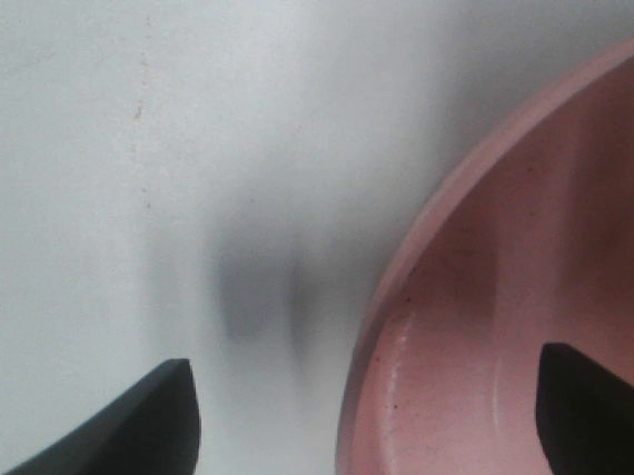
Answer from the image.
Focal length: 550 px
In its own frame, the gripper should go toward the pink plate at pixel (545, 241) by 4.7 cm to the right and 2.4 cm up.
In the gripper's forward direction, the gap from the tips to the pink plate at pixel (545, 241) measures 2.7 cm.
